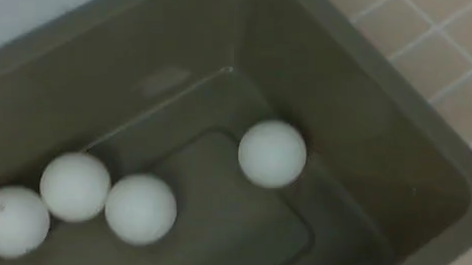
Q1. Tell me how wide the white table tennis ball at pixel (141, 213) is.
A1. 1.6 in

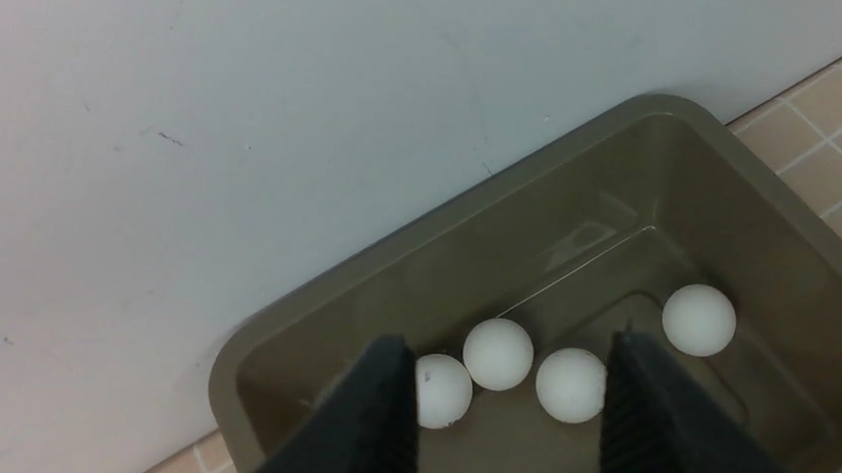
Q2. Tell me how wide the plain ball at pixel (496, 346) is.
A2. 1.5 in

